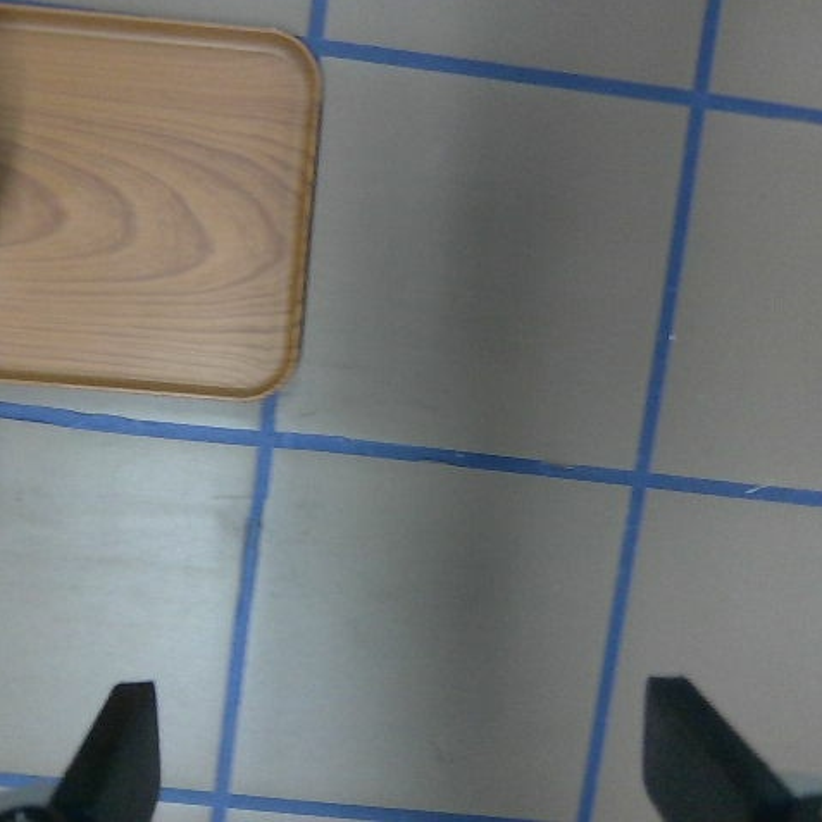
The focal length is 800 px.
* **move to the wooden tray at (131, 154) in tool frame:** Left 13.5 cm, up 17.8 cm, forward 34.3 cm.
